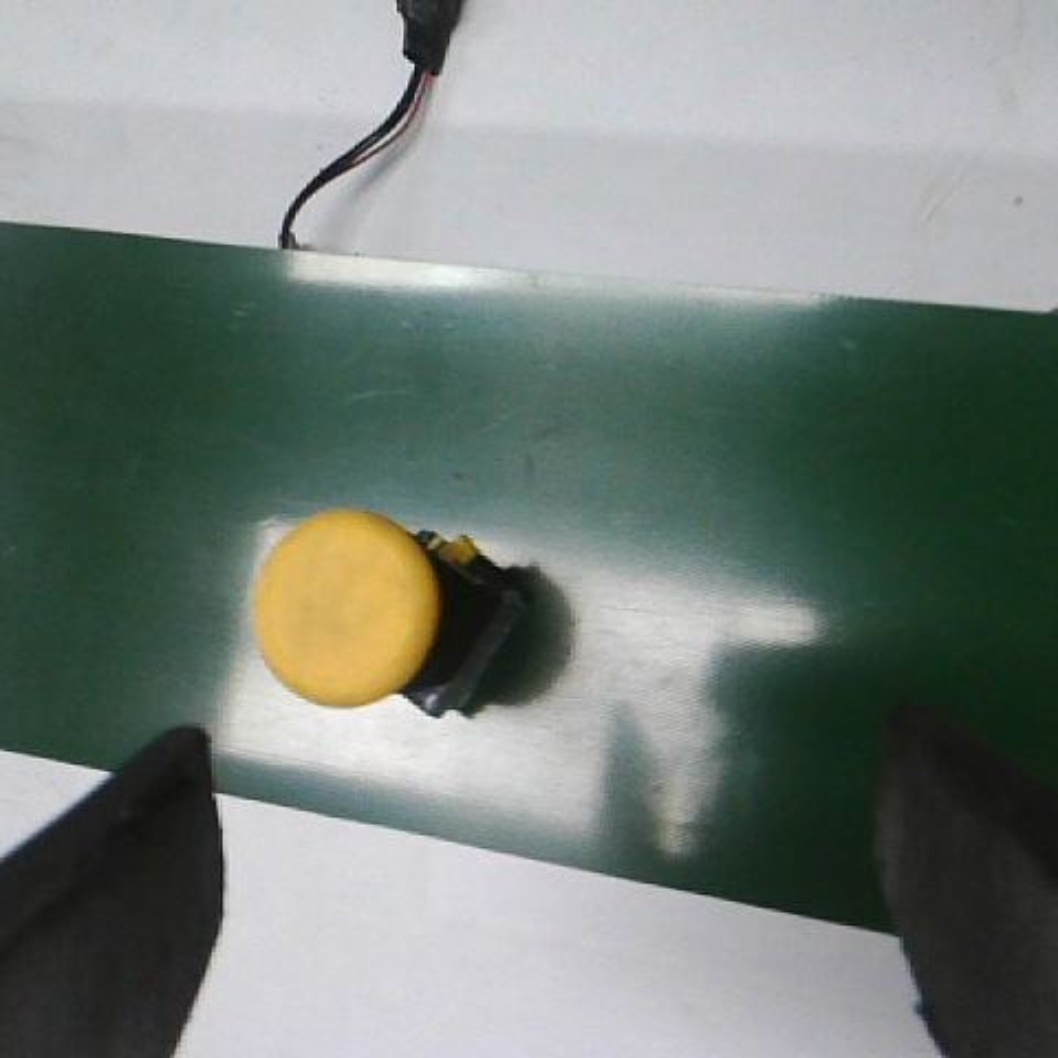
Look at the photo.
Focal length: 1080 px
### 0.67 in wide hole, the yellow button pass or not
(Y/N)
N.

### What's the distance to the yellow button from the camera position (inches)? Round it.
8

